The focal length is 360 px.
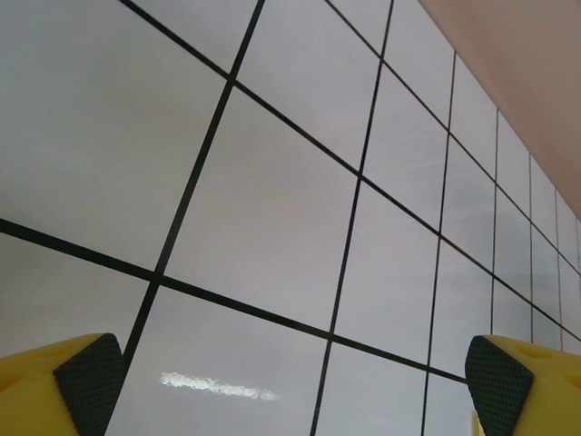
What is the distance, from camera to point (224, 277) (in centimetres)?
15.8

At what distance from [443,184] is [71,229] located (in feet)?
0.890

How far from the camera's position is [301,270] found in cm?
18.7

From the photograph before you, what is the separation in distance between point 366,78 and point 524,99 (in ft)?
0.942

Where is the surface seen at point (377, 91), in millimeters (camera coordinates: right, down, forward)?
(63, -92, 255)

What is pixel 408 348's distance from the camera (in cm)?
23.5

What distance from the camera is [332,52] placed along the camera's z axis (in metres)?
0.228

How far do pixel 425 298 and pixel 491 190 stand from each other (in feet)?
0.569

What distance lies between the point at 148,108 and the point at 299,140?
82 millimetres

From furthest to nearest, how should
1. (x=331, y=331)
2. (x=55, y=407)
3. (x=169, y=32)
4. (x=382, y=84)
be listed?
1. (x=382, y=84)
2. (x=331, y=331)
3. (x=169, y=32)
4. (x=55, y=407)

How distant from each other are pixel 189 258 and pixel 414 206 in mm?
179

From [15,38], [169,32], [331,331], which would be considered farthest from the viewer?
[331,331]

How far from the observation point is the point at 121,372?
0.096 meters

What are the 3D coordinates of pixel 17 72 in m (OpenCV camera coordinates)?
(-0.091, -0.050, 0.119)

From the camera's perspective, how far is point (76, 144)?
5.02 inches

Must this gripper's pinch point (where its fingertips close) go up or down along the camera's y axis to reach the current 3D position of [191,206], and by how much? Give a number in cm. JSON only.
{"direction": "up", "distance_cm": 4.0}

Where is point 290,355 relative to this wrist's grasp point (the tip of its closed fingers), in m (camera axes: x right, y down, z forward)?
(-0.001, 0.032, 0.080)

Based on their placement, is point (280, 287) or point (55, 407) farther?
point (280, 287)

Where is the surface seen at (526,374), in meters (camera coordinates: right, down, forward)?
(0.048, 0.031, 0.071)

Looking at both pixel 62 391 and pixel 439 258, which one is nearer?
pixel 62 391

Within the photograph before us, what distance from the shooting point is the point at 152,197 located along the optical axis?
142 millimetres

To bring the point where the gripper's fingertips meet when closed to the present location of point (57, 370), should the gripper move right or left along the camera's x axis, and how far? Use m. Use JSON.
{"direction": "left", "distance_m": 0.048}

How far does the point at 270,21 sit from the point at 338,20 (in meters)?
0.063

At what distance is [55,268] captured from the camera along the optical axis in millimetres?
118

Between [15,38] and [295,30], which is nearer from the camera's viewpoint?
[15,38]

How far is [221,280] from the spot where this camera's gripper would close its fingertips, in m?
0.070

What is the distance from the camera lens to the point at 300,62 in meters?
0.208
